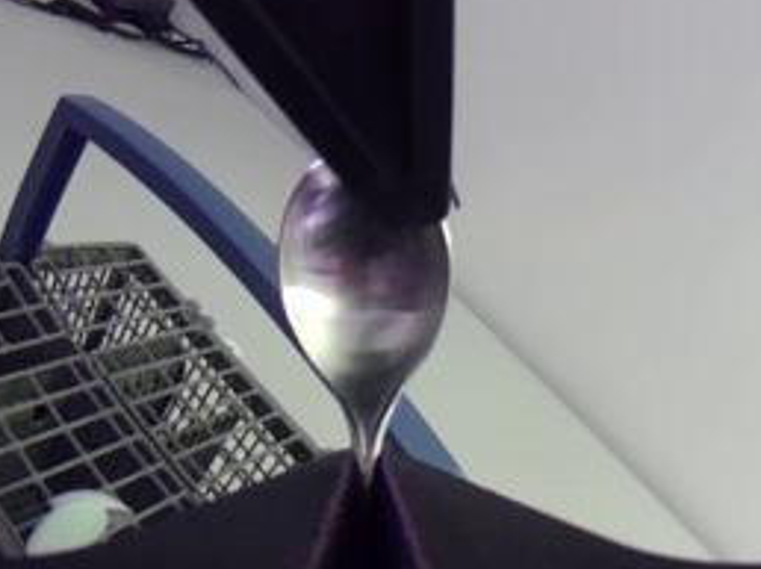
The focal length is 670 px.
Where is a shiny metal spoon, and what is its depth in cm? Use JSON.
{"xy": [364, 272], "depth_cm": 10.8}
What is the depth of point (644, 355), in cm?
70.7
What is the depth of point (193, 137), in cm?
77.5
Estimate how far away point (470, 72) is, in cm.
78.7
